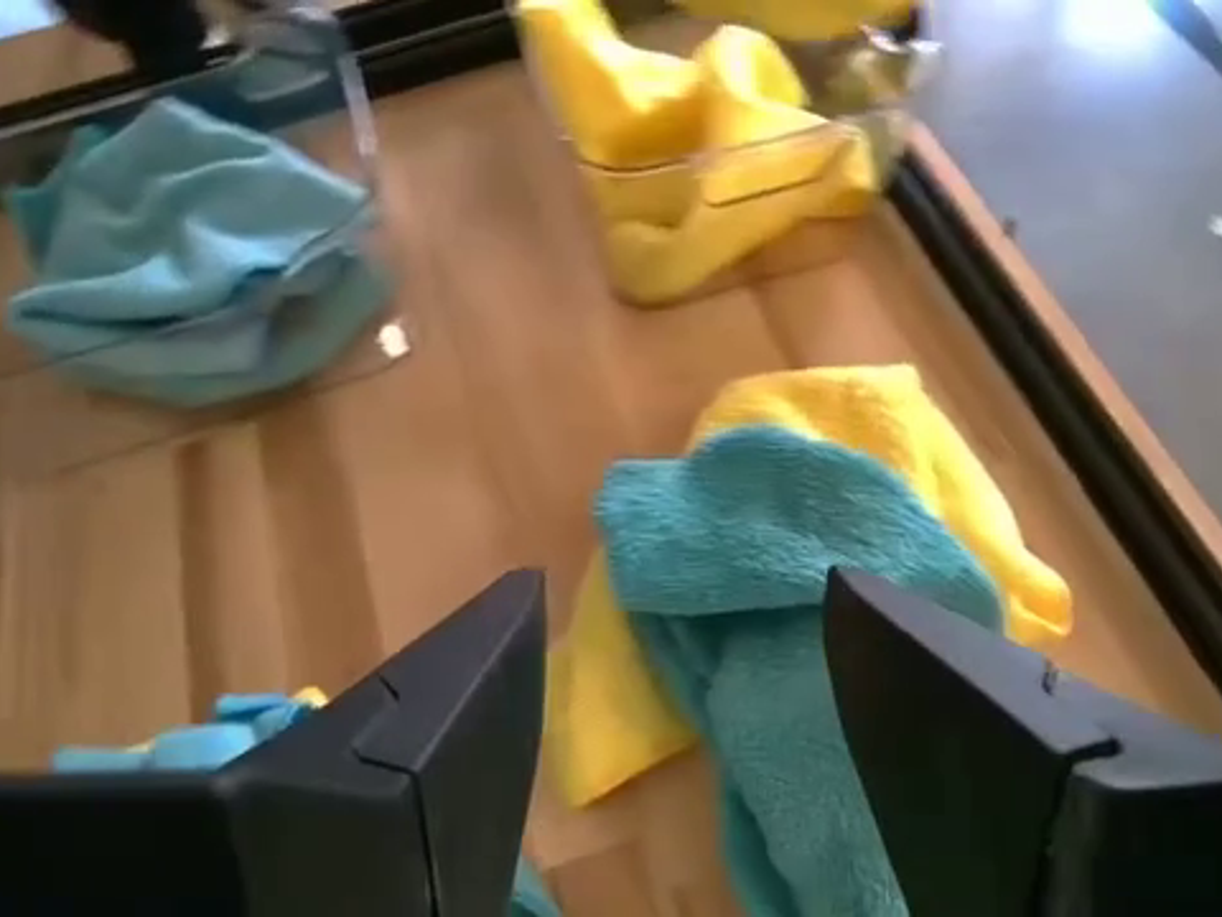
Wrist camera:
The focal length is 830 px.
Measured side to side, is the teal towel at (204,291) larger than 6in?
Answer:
yes
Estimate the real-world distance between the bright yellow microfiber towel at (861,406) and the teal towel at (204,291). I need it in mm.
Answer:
Estimated: 305mm.
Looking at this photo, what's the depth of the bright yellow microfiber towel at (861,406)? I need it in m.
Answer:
0.374m from the camera.
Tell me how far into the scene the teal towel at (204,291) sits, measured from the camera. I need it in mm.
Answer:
Close to 377mm.
